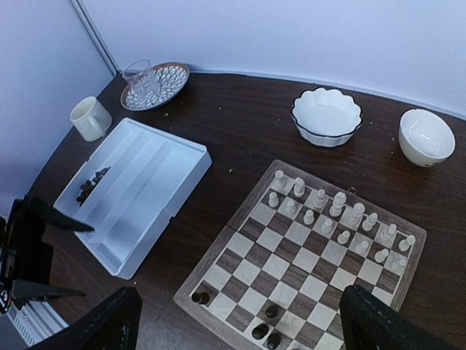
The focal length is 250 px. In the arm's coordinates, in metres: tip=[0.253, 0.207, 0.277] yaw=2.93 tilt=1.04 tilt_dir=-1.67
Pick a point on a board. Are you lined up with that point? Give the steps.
Board: at (267, 259)
Going straight down, the gripper lands at: (275, 318)
Gap right in the picture ~ -0.008 m
Gap up in the picture ~ 0.084 m
Picture right, in the arm's axes = (cos(yaw), sin(yaw)) = (cos(2.93), sin(2.93)) = (-0.978, 0.210)
Picture up, in the arm's axes = (-sin(yaw), cos(yaw)) = (-0.210, -0.978)
Move = gap right * picture right + gap up * picture up = -0.008 * (-0.978, 0.210) + 0.084 * (-0.210, -0.978) = (-0.010, -0.084) m
Target = tip + move = (0.253, 0.207) + (-0.010, -0.084) = (0.243, 0.123) m
Length of the move = sqrt((-0.010)**2 + (-0.084)**2) = 0.085 m
Lined up (within 0.02 m)? 0.085 >= 0.02, so no
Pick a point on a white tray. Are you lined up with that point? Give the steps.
White tray: at (157, 168)
Going straight down, the gripper lands at: (275, 318)
Gap right in the picture ~ -0.219 m
Gap up in the picture ~ 0.284 m
Picture right, in the arm's axes = (cos(yaw), sin(yaw)) = (cos(2.93), sin(2.93)) = (-0.978, 0.210)
Picture up, in the arm's axes = (-sin(yaw), cos(yaw)) = (-0.210, -0.978)
Move = gap right * picture right + gap up * picture up = -0.219 * (-0.978, 0.210) + 0.284 * (-0.210, -0.978) = (0.155, -0.324) m
Target = tip + move = (0.253, 0.207) + (0.155, -0.324) = (0.408, -0.117) m
Length of the move = sqrt(0.155**2 + (-0.324)**2) = 0.359 m
Lined up (within 0.02 m)? 0.359 >= 0.02, so no
